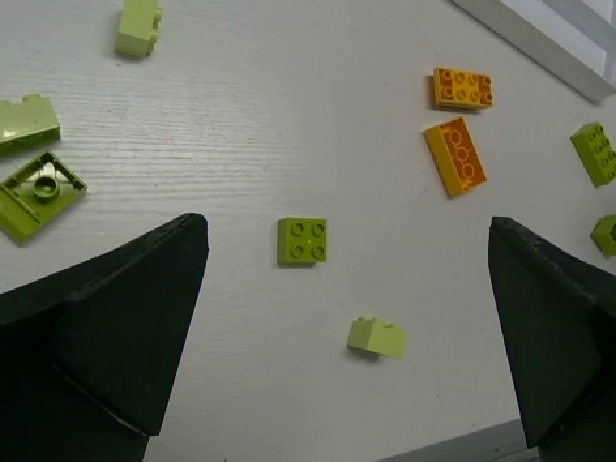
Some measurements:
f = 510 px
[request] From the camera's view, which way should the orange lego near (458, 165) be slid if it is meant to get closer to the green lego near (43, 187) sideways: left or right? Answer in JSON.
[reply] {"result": "left"}
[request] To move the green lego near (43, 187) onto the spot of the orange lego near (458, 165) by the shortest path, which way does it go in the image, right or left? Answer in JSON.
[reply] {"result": "right"}
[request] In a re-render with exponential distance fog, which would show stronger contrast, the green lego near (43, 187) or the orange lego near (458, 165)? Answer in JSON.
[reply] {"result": "the green lego"}
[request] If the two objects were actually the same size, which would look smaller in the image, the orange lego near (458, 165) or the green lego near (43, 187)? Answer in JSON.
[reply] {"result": "the orange lego"}
